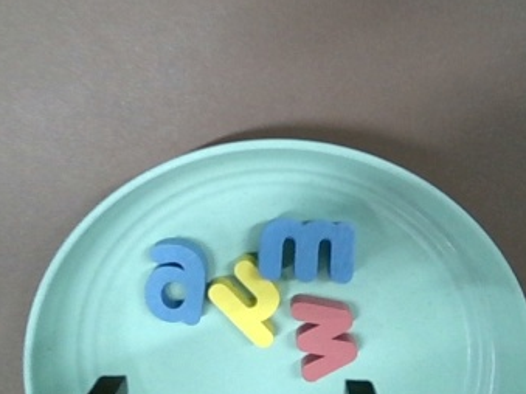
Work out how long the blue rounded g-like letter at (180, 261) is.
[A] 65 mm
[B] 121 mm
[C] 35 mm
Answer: C
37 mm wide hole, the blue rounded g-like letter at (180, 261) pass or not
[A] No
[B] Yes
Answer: B
